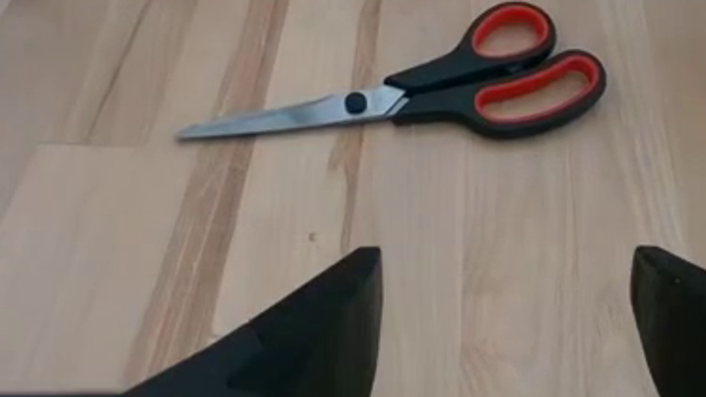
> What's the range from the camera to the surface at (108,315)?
about 247 mm
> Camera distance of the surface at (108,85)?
about 300 mm
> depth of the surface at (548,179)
about 257 mm
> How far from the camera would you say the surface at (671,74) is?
about 279 mm
